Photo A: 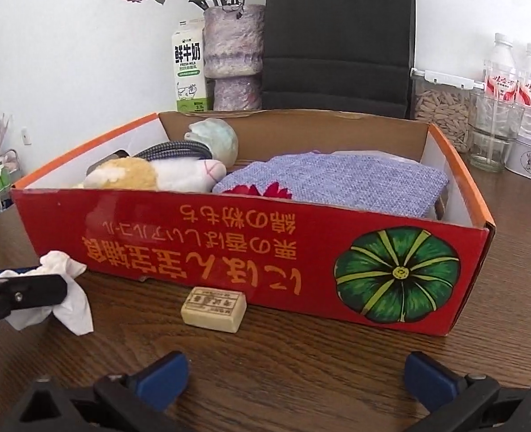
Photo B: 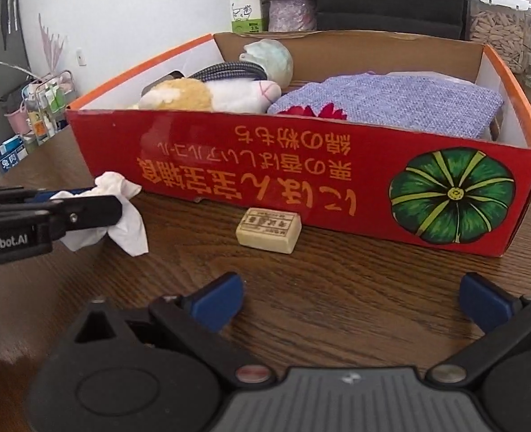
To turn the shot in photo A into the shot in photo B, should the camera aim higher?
no

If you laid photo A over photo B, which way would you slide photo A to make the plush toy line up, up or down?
up

